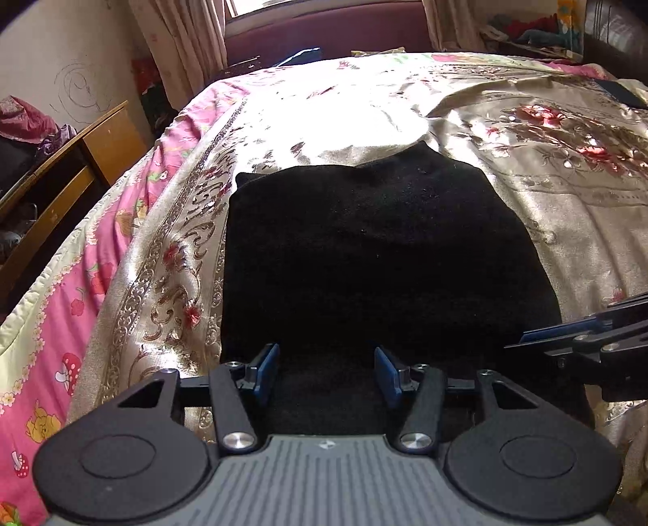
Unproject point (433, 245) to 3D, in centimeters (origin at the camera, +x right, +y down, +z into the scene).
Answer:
(6.2, -2.1, 17.1)

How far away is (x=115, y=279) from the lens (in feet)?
0.971

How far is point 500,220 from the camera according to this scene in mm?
180

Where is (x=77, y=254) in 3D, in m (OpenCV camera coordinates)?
(-0.412, -0.043, 0.370)

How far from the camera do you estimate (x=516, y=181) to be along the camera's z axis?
273 millimetres

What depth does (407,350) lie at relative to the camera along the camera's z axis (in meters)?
0.145

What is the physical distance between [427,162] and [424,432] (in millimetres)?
219

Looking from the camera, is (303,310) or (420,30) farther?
(420,30)

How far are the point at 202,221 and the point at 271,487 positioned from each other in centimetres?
33.1

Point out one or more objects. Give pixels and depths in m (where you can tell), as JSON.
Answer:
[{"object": "bed", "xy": [526, 194], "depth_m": 0.257}, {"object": "black pants", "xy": [364, 259], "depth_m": 0.166}, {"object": "pink quilt", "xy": [60, 323]}]

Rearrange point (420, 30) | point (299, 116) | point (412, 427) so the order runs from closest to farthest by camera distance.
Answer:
1. point (412, 427)
2. point (299, 116)
3. point (420, 30)

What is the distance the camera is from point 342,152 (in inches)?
13.56

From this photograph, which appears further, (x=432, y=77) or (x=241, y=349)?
(x=432, y=77)

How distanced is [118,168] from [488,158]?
50.61 inches

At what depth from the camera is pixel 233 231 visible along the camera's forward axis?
0.622 feet

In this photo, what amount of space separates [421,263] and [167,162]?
557mm

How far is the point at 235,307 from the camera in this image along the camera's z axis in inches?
6.27

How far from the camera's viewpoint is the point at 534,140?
1.083 ft
